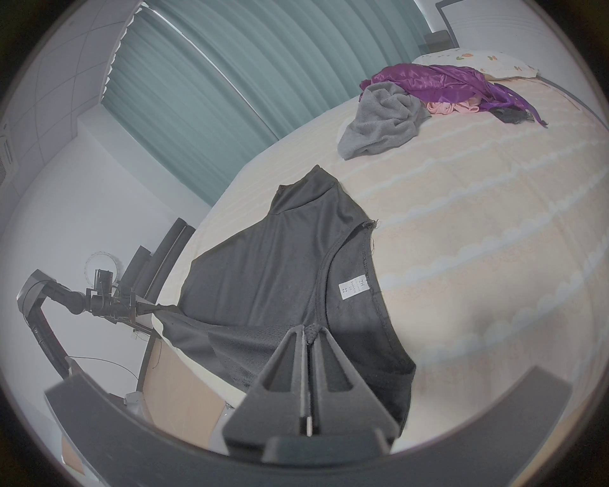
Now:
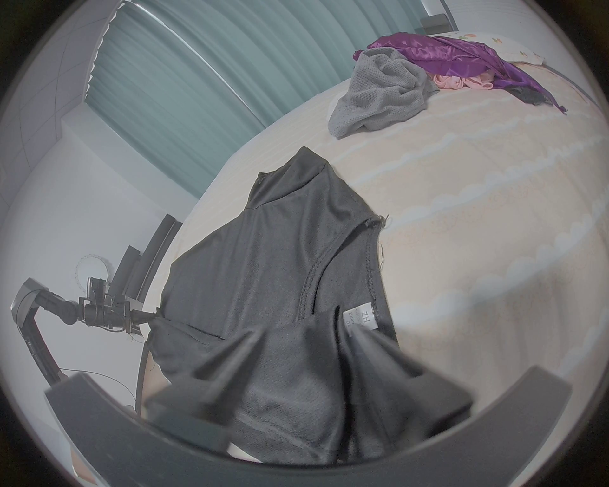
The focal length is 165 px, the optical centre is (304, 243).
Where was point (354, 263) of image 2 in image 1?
[355, 250]
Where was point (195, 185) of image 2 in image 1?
[207, 191]
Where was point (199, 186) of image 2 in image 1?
[211, 192]
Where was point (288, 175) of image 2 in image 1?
[306, 189]
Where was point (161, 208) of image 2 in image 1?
[173, 211]
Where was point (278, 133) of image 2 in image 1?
[291, 148]
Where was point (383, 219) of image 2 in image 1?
[375, 222]
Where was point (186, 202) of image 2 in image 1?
[197, 208]
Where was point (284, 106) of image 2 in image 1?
[294, 119]
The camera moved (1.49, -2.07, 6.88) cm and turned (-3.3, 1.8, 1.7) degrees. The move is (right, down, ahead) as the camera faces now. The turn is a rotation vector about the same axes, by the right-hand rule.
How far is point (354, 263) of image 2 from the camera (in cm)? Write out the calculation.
Same point in image 1: (355, 250)
Lens distortion: small
With the camera's turn undone = (355, 250) rotated by (3.3, -1.8, -1.7) degrees = (349, 239)
Disparity in y = 239 - 263 = -24 px
Pixels from centre = 239 - 243 = -4 px
Depth = (focal length * move down - pixels from centre * move ahead) / disparity = (165 * (-2.07) - (-4) * 6.88) / (-24) = (-341.55 - (-27.52)) / (-24) = -314.03 / (-24) = 13.1 cm
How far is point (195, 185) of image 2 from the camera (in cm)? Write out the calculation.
Same point in image 1: (207, 191)
Lens distortion: too large to triangulate
Depth ≈ 204.3 cm
